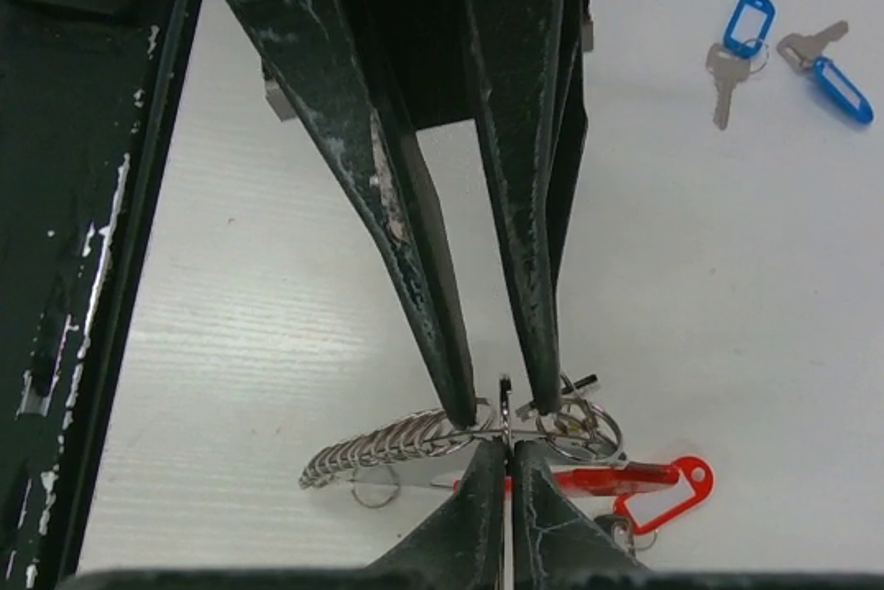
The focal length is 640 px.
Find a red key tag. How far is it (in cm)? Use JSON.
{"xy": [648, 510], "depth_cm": 29.3}
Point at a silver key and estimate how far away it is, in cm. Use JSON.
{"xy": [728, 69], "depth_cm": 35.3}
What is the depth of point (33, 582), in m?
0.248
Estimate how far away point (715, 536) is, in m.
0.296
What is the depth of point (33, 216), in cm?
27.6
